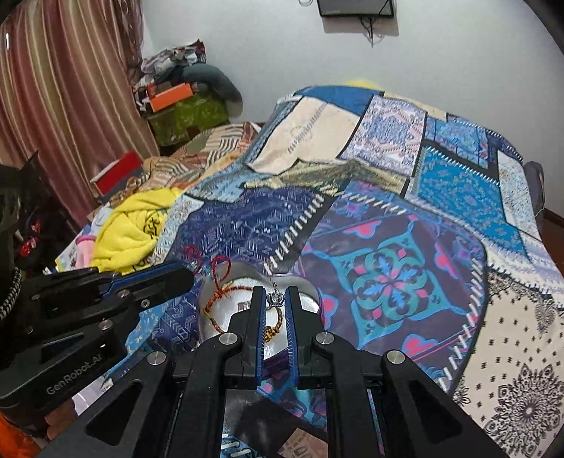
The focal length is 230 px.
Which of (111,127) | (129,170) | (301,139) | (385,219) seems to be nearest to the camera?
(385,219)

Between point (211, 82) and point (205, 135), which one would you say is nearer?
point (205, 135)

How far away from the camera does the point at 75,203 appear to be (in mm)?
1109

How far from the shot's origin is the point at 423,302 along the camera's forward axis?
162 millimetres

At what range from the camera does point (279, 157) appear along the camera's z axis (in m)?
0.474

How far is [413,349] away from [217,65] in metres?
1.850

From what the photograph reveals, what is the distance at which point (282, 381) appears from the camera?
145 millimetres

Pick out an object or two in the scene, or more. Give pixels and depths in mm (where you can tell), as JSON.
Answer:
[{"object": "gold chain", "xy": [273, 330]}, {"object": "cluttered green box", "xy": [189, 114], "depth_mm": 1287}, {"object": "small silver crown charm", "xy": [276, 298]}, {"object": "brown braided bracelet", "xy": [219, 308]}, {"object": "red cord", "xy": [219, 270]}]

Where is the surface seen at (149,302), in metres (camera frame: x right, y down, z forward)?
(-0.071, 0.039, 0.105)

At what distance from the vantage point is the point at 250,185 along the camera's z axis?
351 millimetres

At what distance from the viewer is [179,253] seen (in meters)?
0.285

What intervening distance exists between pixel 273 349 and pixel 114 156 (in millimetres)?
1856

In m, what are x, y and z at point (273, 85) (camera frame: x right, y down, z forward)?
(-0.044, -0.950, 1.314)

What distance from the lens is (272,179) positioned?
0.390 metres

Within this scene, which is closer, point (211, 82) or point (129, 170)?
point (129, 170)

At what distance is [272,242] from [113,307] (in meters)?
0.174

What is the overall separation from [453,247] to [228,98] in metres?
1.685

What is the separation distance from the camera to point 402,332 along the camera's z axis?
0.155m
